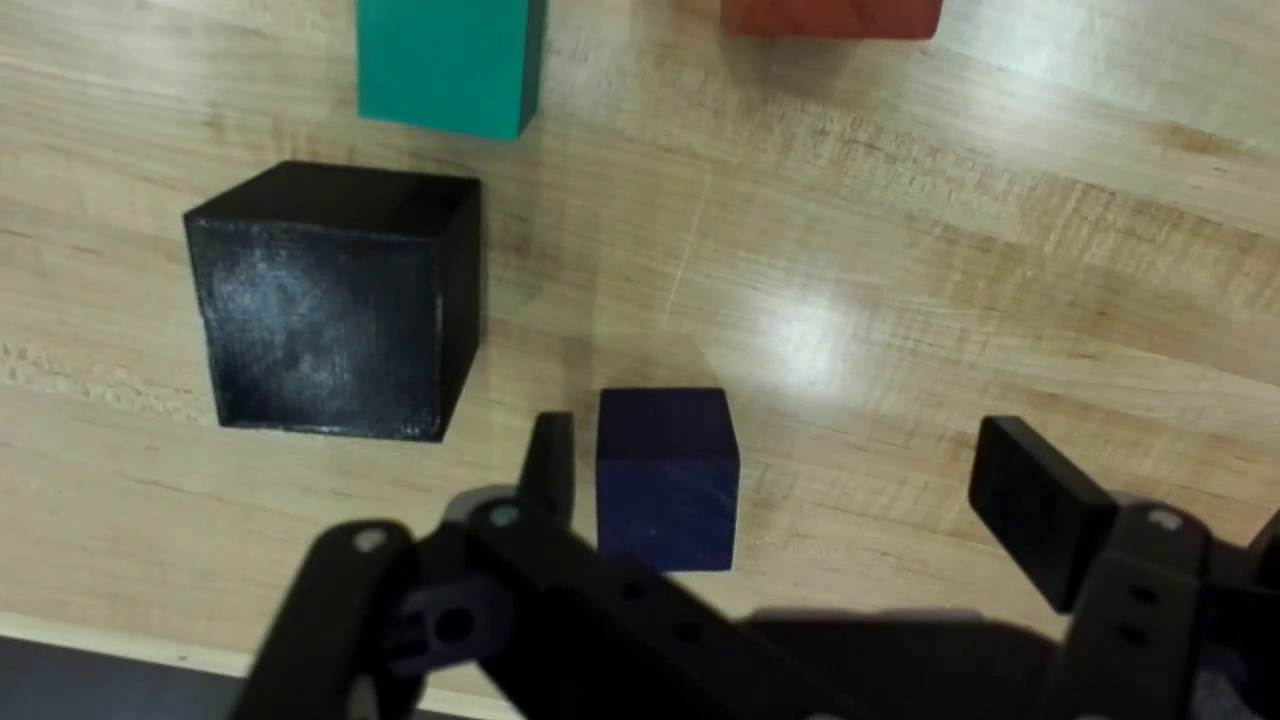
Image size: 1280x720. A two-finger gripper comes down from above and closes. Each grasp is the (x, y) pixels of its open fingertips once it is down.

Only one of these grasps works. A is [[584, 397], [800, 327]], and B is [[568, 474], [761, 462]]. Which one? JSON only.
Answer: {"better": "B", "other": "slips"}

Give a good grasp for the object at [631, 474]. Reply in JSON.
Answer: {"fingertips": [[574, 470], [755, 463]]}

